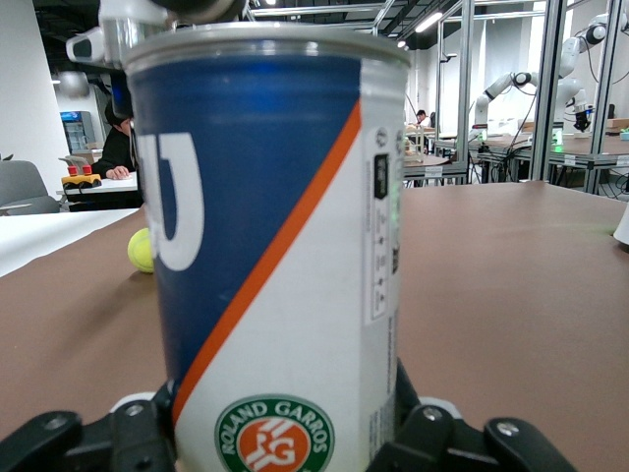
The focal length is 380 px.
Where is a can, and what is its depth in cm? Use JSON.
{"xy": [269, 127], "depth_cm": 7.8}
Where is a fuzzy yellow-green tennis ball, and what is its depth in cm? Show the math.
Location: (139, 250)
Opposite edges: (136, 232), (142, 271)
Size in pixels = √((142 - 136)² + (271 - 232)²) = 39 px
Physical size ≈ 6.0 cm
Depth = focal length · physical size / size in pixels = 380 · 6.0 / 39 = 58.5 cm
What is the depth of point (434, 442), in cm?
9.7
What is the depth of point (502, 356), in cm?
32.1
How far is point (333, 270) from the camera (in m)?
0.088
